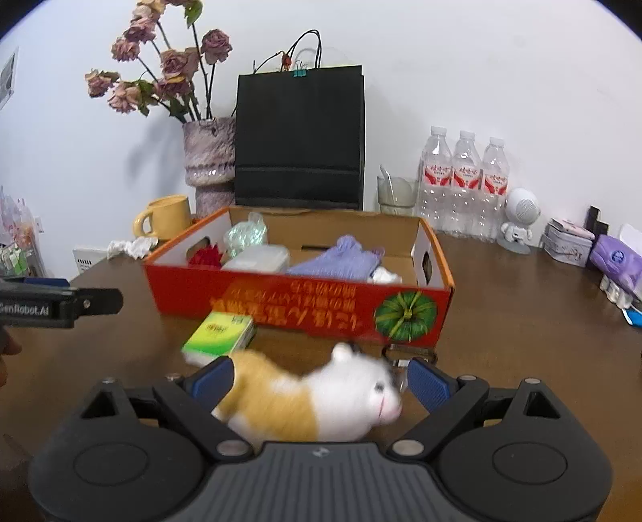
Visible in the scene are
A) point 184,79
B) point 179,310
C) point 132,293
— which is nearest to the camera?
point 179,310

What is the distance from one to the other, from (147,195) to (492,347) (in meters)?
0.947

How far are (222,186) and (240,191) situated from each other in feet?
0.212

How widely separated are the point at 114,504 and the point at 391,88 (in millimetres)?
688

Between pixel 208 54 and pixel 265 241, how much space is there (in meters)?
0.387

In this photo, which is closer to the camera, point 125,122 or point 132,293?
point 132,293

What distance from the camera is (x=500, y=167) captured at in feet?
1.609

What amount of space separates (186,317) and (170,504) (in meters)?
0.321

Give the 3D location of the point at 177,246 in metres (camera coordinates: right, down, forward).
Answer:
(-0.192, -0.056, 0.361)

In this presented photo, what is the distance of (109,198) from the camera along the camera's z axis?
2.686 ft

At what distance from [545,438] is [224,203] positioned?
2.242ft

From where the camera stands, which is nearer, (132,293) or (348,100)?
(132,293)

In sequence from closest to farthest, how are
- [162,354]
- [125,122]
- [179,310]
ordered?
[162,354] → [179,310] → [125,122]

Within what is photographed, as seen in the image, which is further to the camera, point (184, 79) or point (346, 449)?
point (184, 79)

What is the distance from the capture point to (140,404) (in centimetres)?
7.4

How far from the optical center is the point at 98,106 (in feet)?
2.145

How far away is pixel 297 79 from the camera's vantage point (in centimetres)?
46.1

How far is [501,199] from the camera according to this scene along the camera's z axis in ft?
1.701

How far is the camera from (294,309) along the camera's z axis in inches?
11.39

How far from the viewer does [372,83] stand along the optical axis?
516mm

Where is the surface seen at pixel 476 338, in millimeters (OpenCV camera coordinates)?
(173, 55, 299)

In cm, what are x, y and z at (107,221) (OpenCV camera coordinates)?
(-78.5, -24.7, 86.9)

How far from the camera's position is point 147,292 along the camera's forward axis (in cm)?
38.0
